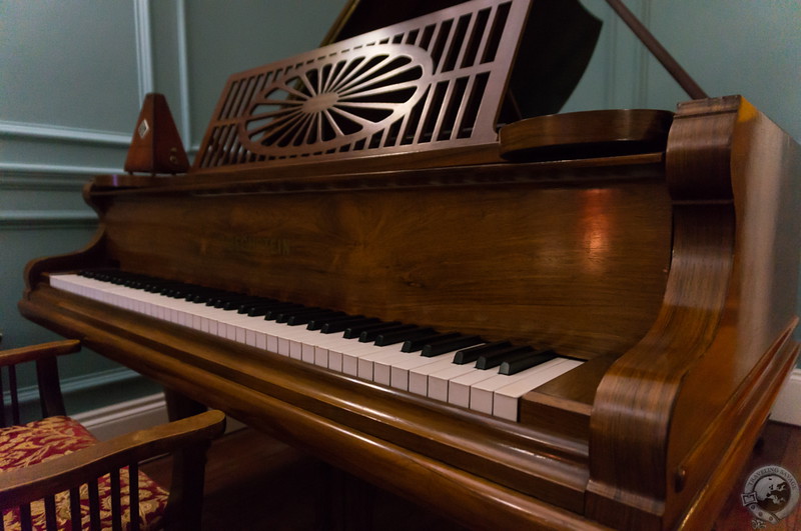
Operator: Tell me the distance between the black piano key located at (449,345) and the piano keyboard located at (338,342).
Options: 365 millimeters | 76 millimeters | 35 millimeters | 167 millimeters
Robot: 167 millimeters
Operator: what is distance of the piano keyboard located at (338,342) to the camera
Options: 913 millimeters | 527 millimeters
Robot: 913 millimeters
